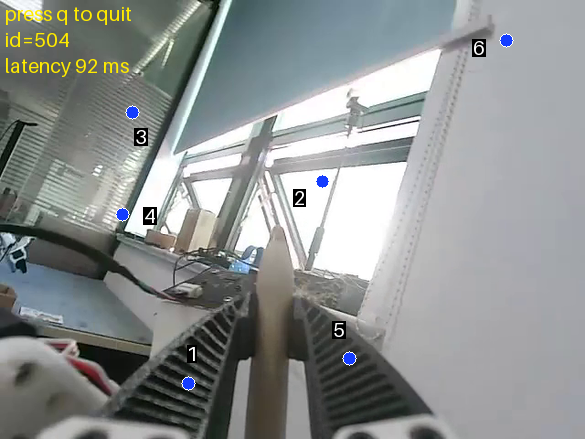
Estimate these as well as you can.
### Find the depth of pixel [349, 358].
roughly 0.3 ft

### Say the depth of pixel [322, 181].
roughly 4.2 ft

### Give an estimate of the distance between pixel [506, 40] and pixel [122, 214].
roughly 7.9 ft

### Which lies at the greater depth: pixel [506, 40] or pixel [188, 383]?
pixel [506, 40]

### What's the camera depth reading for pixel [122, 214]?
roughly 8.5 ft

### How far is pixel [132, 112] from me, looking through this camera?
roughly 8.5 ft

